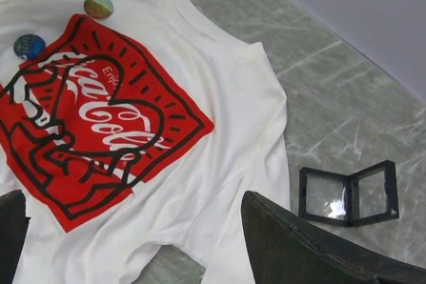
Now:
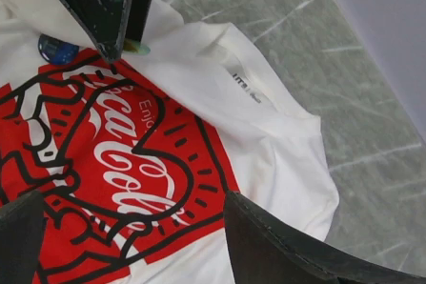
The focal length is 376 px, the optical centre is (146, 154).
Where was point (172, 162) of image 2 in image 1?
[142, 105]
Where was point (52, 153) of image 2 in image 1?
[46, 118]
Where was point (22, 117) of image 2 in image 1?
[16, 102]
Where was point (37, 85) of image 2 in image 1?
[21, 77]
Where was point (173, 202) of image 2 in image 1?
[153, 134]
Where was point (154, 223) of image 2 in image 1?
[142, 152]
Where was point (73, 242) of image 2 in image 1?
[81, 181]
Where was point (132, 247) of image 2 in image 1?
[130, 174]
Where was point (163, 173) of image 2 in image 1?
[138, 115]
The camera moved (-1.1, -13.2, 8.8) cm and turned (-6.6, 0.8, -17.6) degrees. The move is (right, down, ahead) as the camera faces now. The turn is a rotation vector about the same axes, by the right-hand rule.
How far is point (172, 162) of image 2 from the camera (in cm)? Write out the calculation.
In image 1: (142, 105)
Lens distortion: small
Corrected for the turn = (142, 105) rotated by (6.6, -0.8, 17.6) degrees = (159, 61)
Parallax in y = 61 − 162 = -101 px
Pixels from centre = 61 − 154 = -93 px
Depth = (focal length × move down − pixels from centre × move ahead) / parallax = (376 × (-13.2) − (-93) × 8.8) / (-101) = (-4963.2 − (-818.4)) / (-101) = -4144.8 / (-101) = 41.0 cm
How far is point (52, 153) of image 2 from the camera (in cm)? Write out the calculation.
In image 1: (46, 118)
Lens distortion: small
Corrected for the turn = (46, 118) rotated by (6.6, -0.8, 17.6) degrees = (61, 44)
Parallax in y = 44 − 153 = -109 px
Pixels from centre = 44 − 154 = -110 px
Depth = (focal length × move down − pixels from centre × move ahead) / parallax = (376 × (-13.2) − (-110) × 8.8) / (-109) = (-4963.2 − (-968)) / (-109) = -3995.2 / (-109) = 36.7 cm
